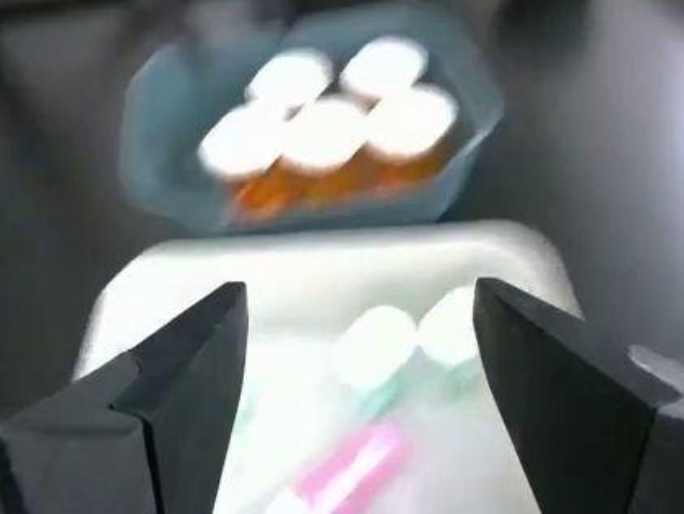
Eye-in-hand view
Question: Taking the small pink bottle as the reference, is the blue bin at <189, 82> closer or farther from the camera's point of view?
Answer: farther

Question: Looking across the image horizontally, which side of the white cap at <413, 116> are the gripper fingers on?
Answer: left

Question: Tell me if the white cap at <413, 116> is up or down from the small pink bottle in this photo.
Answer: up

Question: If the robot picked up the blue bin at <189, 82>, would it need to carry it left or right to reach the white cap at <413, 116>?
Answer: right

